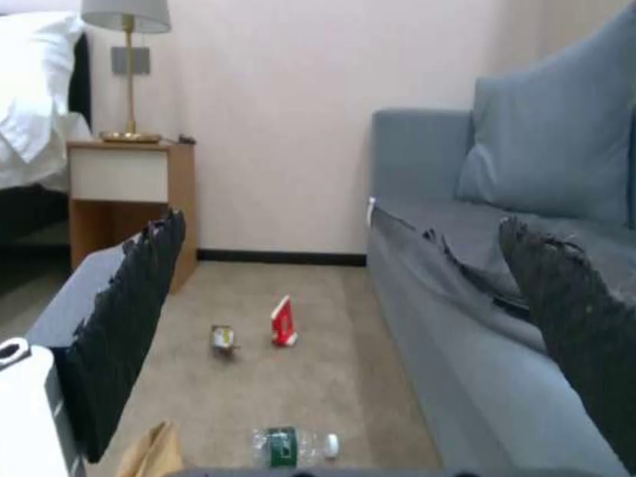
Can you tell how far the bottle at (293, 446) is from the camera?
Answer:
about 72.5 cm
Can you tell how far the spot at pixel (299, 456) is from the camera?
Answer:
about 78.4 cm
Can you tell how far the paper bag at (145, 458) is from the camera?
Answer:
about 66.4 cm
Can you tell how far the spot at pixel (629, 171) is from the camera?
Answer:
about 109.7 cm
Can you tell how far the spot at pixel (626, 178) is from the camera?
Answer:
about 108.5 cm
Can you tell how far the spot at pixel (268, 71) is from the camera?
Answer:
about 173.7 cm
